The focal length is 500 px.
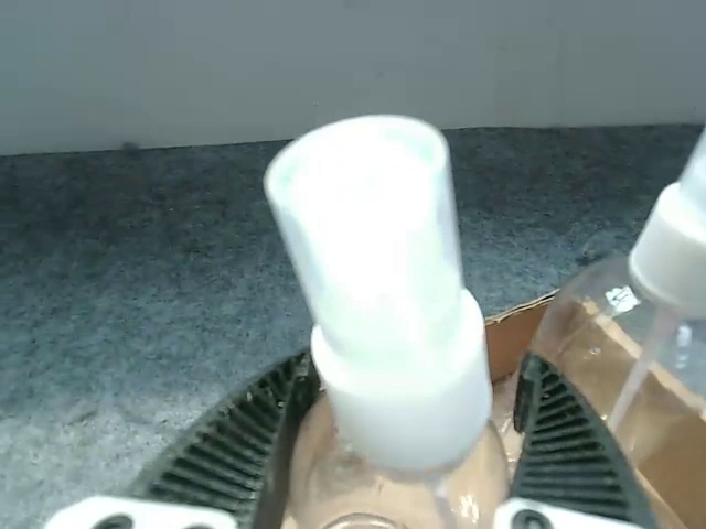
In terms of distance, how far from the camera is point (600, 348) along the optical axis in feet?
0.385

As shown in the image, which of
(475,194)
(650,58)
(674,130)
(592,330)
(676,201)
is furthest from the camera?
(674,130)

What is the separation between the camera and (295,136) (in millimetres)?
313

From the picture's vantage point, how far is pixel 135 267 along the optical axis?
23.6cm

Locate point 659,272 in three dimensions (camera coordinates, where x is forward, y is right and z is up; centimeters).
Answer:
(9.7, 5.7, -0.1)

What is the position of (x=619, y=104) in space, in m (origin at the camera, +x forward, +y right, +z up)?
(0.338, 0.171, 0.109)

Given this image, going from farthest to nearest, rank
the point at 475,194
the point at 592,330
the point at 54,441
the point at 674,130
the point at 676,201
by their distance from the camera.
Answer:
the point at 674,130
the point at 475,194
the point at 54,441
the point at 592,330
the point at 676,201

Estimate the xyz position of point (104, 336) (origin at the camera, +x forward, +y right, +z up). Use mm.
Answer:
(210, -110, -30)

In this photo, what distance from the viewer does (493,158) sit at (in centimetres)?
31.1

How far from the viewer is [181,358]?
0.205 metres

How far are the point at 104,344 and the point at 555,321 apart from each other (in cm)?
17.7

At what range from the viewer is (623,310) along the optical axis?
10.9cm

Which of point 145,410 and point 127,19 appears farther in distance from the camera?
point 127,19

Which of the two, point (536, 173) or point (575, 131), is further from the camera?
point (575, 131)

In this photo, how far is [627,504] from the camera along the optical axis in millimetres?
77

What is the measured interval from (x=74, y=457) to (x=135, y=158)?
0.179 metres

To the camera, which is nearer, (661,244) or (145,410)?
(661,244)

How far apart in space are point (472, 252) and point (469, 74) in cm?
12.1

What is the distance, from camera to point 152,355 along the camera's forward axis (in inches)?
8.06

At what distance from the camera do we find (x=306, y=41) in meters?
0.273

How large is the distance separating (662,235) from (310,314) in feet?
0.507

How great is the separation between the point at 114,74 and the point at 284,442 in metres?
0.248

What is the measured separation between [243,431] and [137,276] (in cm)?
16.4
